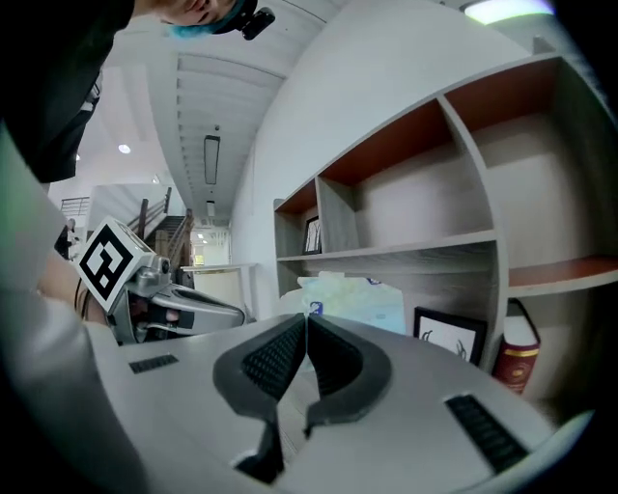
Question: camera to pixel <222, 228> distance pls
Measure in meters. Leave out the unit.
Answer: 4.28

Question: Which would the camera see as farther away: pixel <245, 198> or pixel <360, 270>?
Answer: pixel <245, 198>

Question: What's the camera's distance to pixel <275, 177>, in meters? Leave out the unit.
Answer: 0.97

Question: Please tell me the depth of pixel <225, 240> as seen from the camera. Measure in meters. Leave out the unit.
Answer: 4.37

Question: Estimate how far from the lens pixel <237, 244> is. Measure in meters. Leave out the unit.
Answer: 2.74

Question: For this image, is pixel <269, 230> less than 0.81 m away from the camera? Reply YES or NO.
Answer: NO

